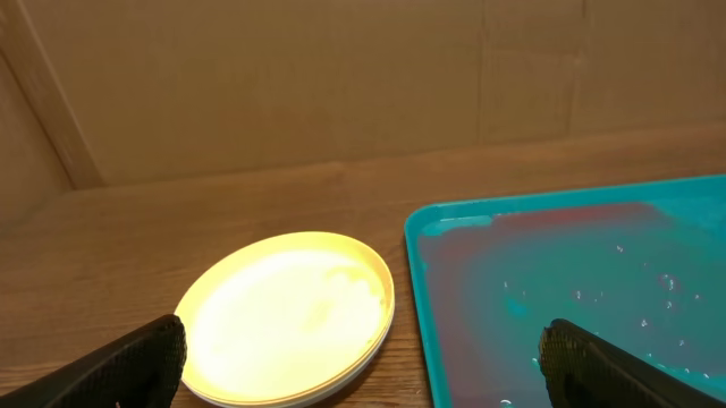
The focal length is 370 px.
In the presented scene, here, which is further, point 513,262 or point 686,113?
point 686,113

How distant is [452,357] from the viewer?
0.271 meters

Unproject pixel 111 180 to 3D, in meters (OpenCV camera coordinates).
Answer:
(-0.451, -0.044, 0.650)

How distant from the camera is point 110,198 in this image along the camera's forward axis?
59.8 cm

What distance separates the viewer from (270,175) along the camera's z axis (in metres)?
0.605

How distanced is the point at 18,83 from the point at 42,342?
46.3 centimetres

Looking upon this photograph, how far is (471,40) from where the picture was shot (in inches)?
21.19

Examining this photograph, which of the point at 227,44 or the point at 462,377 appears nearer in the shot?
the point at 462,377

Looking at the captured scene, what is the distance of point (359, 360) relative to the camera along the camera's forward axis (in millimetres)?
251

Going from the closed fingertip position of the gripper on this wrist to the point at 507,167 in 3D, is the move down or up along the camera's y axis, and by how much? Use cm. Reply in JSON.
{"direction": "up", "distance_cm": 8.9}

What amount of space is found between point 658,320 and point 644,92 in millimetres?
454

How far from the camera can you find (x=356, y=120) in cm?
59.6

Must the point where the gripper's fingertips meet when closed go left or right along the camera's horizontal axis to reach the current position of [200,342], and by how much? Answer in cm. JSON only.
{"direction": "left", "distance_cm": 13.3}

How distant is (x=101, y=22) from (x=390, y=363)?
0.610 meters

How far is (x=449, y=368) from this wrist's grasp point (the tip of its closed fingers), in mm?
199

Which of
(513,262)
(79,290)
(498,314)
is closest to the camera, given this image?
(498,314)

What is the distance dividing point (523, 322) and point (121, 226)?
522 millimetres

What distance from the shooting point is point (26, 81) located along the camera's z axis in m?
0.568

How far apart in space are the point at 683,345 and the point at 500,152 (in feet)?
1.201

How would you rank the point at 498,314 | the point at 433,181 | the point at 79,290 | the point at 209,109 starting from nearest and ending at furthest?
the point at 498,314
the point at 79,290
the point at 433,181
the point at 209,109

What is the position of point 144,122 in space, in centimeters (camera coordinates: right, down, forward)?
(-36.0, -13.5, 59.8)

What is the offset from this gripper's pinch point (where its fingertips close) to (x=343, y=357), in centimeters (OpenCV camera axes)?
(-1.5, 8.0, 17.8)

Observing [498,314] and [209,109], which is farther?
[209,109]

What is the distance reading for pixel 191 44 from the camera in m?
0.541

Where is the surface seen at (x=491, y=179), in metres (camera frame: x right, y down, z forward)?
(0.173, -0.035, 0.502)

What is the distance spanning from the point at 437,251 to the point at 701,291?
0.217 metres

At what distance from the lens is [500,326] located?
0.290m
